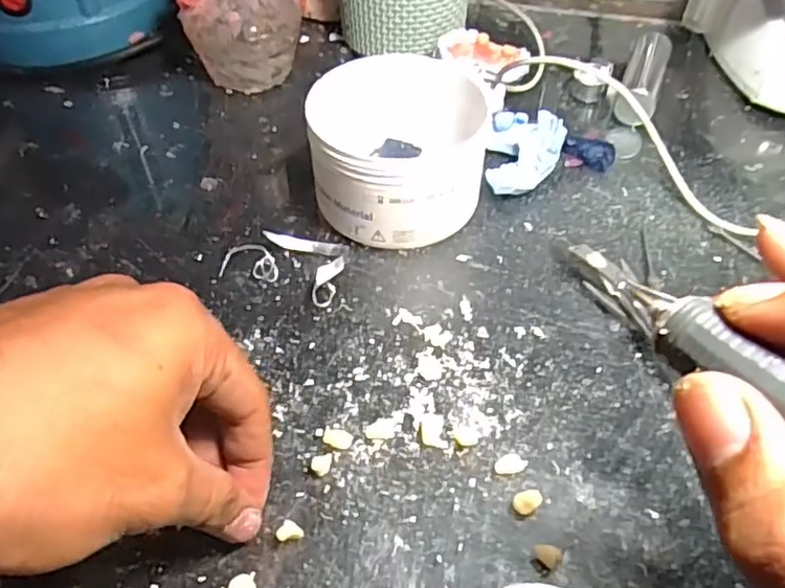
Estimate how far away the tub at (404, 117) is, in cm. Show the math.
Edge pixels: (399, 53), (400, 250)
Real span ≈ 10.4 cm
Span in the image = √((400 - 399)² + (250 - 53)²) = 197 px
Focal length ≈ 660 px
Distance from the camera = focal length × real span / span in the image = 660 × 10.4 / 197 = 34.8 cm
